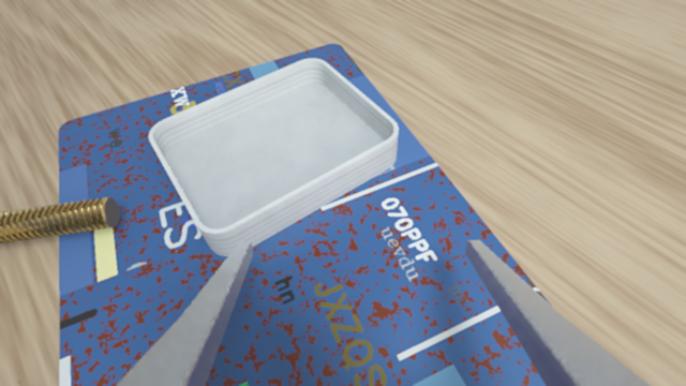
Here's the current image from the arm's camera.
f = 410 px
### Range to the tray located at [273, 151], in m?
0.237

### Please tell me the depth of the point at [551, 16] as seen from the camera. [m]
0.317

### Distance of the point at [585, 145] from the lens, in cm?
23.3

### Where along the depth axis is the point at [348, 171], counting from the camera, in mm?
208

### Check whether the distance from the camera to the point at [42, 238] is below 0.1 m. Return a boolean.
False

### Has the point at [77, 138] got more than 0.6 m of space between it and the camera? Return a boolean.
False

